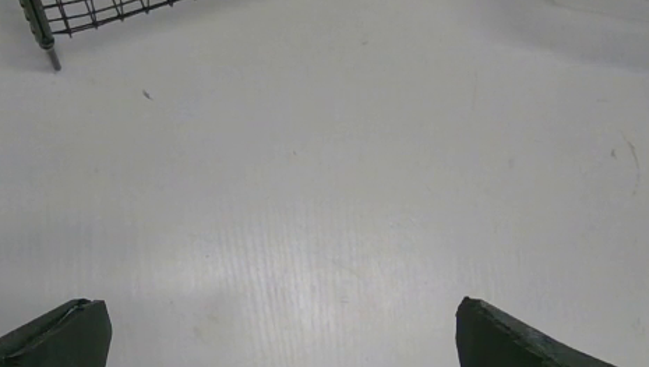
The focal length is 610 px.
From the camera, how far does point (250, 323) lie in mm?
337

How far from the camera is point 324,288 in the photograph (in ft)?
1.153

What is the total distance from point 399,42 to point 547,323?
200mm

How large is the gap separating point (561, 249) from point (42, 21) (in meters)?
0.329

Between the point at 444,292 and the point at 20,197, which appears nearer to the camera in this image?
the point at 20,197

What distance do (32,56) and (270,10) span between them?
5.43 inches

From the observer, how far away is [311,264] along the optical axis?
352 millimetres

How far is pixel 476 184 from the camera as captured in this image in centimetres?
38.8

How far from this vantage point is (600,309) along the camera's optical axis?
39.8 cm

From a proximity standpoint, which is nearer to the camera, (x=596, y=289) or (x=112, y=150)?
(x=112, y=150)

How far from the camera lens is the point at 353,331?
0.352 metres

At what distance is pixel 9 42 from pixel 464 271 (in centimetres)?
29.4

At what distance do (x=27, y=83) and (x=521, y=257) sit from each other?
0.311 meters

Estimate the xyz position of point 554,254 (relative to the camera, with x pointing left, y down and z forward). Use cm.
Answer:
(-14.7, 4.6, 39.5)

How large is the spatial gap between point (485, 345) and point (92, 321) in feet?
0.286

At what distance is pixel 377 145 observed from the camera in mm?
375

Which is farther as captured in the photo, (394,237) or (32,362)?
(394,237)

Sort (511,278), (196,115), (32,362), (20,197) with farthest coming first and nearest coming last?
(511,278) → (196,115) → (20,197) → (32,362)

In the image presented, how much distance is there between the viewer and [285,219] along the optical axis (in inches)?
13.86

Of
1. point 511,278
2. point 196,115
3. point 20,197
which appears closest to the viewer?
point 20,197

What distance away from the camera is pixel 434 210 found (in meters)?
0.378

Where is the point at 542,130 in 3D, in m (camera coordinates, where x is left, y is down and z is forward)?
(-0.141, -0.033, 0.408)

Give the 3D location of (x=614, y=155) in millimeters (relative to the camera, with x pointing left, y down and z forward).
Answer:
(-193, -18, 420)
